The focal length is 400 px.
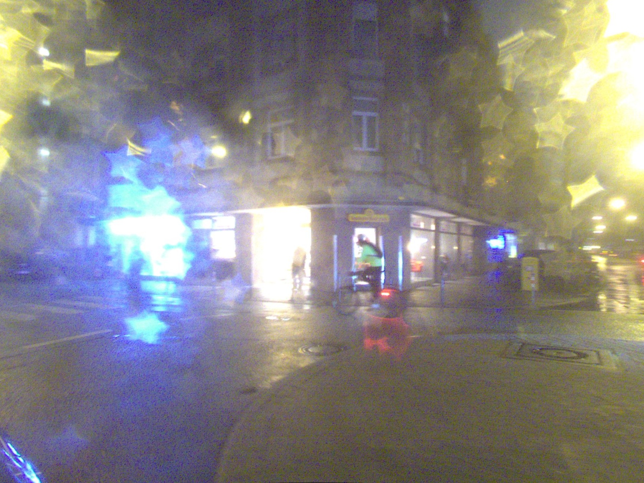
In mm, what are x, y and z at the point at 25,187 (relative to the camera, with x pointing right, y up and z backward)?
(-20833, 3669, -28046)

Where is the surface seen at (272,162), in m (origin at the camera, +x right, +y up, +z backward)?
(-1.99, 3.07, -16.03)

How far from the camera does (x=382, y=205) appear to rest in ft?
46.2

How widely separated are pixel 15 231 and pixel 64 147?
615 cm

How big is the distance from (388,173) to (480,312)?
20.8 ft

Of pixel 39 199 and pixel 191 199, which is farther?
pixel 39 199

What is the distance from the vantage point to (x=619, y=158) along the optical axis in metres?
17.1

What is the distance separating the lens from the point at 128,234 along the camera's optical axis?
2158 cm

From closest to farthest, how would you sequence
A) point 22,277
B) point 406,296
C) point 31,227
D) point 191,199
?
point 406,296 → point 191,199 → point 22,277 → point 31,227

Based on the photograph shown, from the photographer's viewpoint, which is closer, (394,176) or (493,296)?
(493,296)

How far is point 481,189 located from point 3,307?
1028 inches

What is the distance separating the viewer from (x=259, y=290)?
14.7 m

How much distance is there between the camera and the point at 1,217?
99.6ft

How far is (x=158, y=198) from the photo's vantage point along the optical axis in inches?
793

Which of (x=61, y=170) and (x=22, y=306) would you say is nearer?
(x=22, y=306)

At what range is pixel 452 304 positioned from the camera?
12020mm

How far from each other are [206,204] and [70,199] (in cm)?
1234

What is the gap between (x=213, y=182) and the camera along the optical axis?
18.0 meters

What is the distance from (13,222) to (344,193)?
89.3ft

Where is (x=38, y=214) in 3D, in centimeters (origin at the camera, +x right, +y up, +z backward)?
(-1965, 179, -2769)

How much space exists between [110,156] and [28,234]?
11.0 metres

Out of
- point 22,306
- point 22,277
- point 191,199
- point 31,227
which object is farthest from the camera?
point 31,227

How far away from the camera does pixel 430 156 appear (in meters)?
18.2
